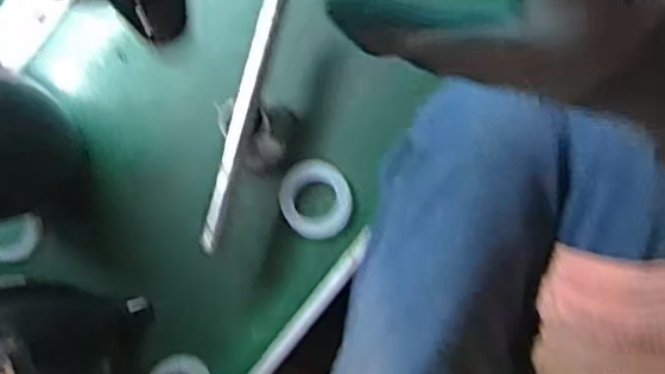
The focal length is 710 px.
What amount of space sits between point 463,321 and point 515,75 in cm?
26.1

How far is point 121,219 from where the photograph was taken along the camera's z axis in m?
0.63

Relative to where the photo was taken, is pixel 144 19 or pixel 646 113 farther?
pixel 144 19

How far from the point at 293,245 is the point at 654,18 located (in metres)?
0.40

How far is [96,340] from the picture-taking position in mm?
568

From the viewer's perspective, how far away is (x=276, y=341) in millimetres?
606

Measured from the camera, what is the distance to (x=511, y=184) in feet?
1.49

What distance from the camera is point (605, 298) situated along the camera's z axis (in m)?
0.45

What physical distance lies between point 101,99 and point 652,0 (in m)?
0.48

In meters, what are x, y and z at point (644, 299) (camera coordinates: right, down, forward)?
(0.193, 0.070, 0.440)

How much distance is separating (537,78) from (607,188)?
0.745 feet

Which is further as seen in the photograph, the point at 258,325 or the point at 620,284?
the point at 258,325

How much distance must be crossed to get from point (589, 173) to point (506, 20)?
247 mm

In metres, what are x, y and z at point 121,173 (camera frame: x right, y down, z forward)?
(-0.182, -0.011, 0.617)

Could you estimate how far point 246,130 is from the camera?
0.55m

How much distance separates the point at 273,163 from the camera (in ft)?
1.95

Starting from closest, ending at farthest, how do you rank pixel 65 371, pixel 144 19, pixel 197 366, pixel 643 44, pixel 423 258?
pixel 643 44
pixel 144 19
pixel 423 258
pixel 65 371
pixel 197 366

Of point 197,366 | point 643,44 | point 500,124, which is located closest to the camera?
point 643,44

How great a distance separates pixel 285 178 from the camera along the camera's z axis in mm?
592

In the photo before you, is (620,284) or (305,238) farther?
(305,238)

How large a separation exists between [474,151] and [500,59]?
0.665 feet

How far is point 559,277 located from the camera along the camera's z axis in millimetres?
479

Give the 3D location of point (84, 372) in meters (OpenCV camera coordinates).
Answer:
(-0.198, 0.148, 0.565)
